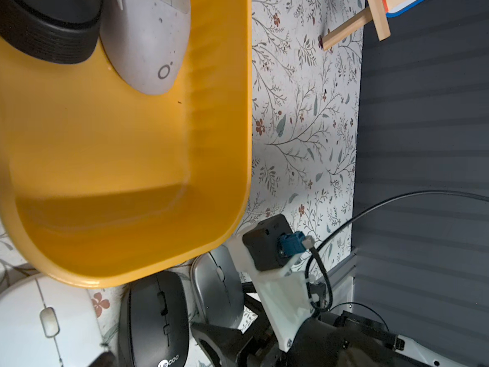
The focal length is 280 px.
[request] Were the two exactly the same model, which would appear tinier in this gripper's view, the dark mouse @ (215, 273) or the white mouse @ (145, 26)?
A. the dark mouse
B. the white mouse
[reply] A.
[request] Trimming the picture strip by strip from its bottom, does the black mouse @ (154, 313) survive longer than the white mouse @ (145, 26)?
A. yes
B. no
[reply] B.
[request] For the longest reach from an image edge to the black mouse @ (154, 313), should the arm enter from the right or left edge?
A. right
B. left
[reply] A.
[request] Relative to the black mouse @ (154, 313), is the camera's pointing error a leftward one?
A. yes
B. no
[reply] B.
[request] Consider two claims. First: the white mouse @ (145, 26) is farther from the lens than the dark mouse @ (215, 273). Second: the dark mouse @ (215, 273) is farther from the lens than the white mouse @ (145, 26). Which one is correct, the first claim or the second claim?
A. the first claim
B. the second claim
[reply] B.
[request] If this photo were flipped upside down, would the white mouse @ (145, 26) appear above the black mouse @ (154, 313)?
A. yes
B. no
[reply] B.
